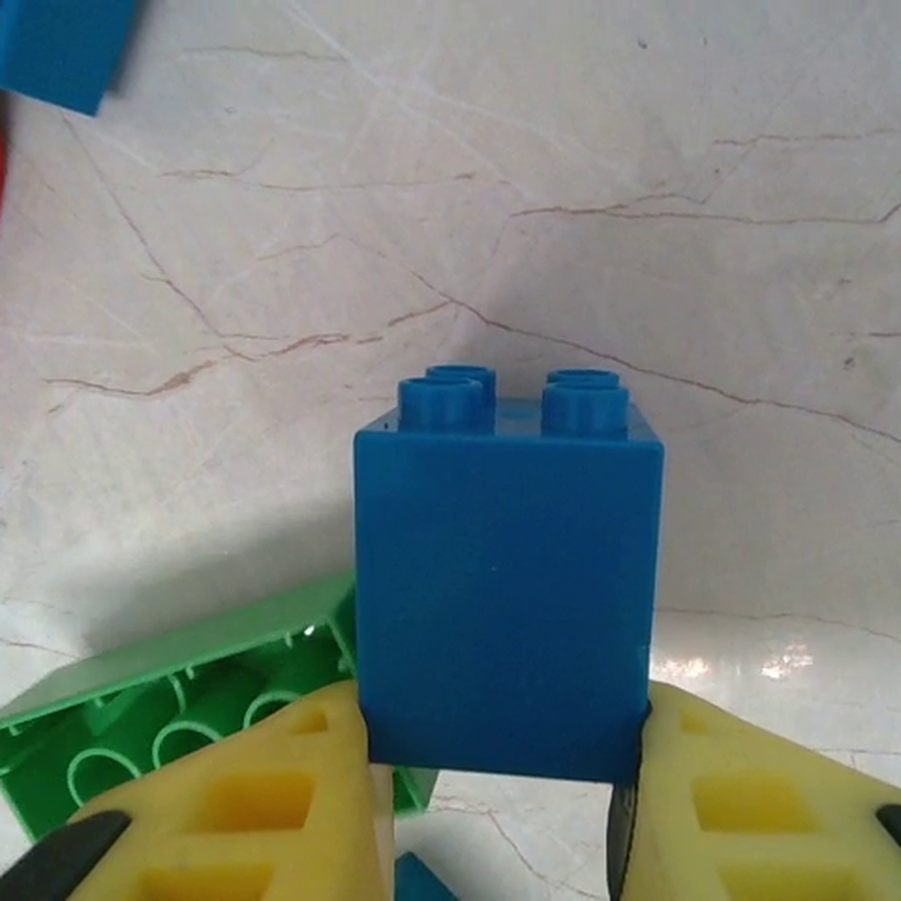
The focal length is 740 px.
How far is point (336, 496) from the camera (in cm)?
11.7
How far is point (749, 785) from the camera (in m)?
0.069
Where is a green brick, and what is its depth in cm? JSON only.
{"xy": [111, 717], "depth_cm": 11.6}
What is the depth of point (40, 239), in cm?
11.5
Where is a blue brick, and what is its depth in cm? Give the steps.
Position in the image: (507, 515)
Edges: (357, 560), (654, 579)
Span in pixels = sqrt((654 - 357)^2 + (579 - 560)^2) = 298 px
Actual span: about 3.1 cm
Depth = focal length * actual span / span in pixels = 740 * 3.1 / 298 = 7.7 cm
